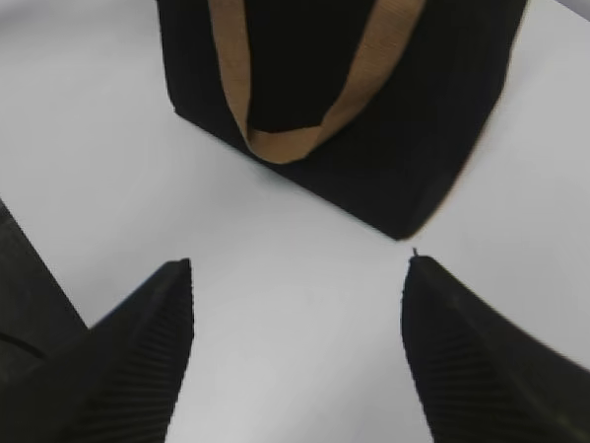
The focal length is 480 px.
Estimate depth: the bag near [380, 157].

332 millimeters.

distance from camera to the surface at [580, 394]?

67 millimeters.

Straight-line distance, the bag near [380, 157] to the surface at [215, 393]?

196 millimeters.

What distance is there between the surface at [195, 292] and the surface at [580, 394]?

324 millimeters.

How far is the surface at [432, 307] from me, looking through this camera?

100 millimeters.

